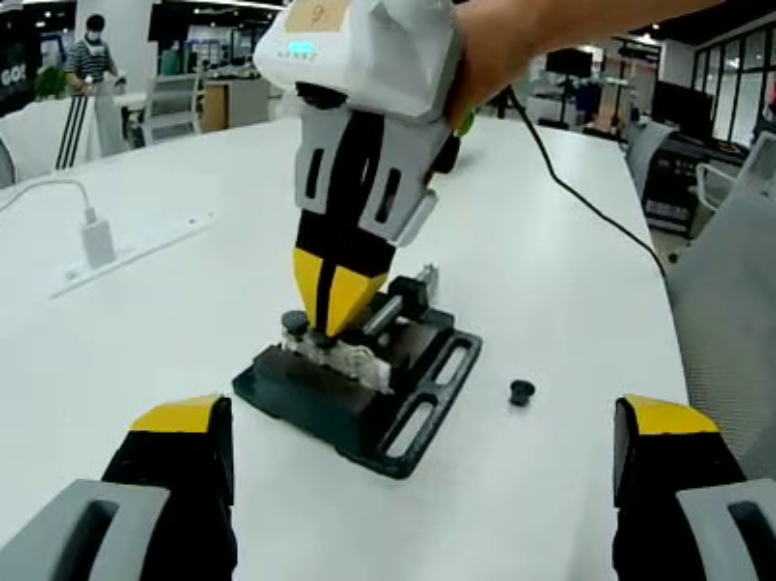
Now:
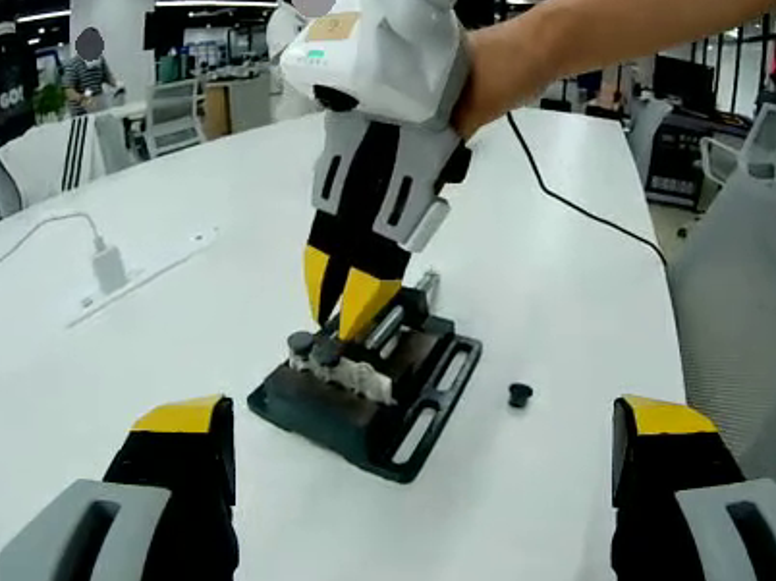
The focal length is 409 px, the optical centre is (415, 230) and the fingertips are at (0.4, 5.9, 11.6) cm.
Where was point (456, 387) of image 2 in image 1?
[455, 381]
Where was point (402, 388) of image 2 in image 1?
[398, 380]
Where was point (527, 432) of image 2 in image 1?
[528, 430]
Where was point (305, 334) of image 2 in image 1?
[301, 314]
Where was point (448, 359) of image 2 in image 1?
[447, 354]
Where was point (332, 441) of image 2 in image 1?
[325, 429]
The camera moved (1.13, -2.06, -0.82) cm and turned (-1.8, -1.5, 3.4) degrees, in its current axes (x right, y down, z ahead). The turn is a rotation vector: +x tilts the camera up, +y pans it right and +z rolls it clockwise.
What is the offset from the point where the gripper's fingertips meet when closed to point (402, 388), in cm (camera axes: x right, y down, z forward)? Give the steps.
Match in image 1: (398, 380)
Lens distortion: too large to triangulate
Depth ≈ 25.9 cm
Right of the camera ≈ -0.9 cm
Down from the camera ≈ 10.6 cm
Offset = (right, down, depth) − fingertips = (-0.9, 10.6, 25.9) − (0.4, 5.9, 11.6) = (-1.3, 4.7, 14.3) cm
Would the fingertips close on that exact spot? no
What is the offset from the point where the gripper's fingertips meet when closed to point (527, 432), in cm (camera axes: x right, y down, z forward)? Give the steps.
Match in image 1: (528, 430)
Lens distortion: too large to triangulate
Depth ≈ 25.5 cm
Right of the camera ≈ 7.9 cm
Down from the camera ≈ 14.2 cm
Offset = (right, down, depth) − fingertips = (7.9, 14.2, 25.5) − (0.4, 5.9, 11.6) = (7.5, 8.3, 13.9) cm
Would the fingertips close on that exact spot? no
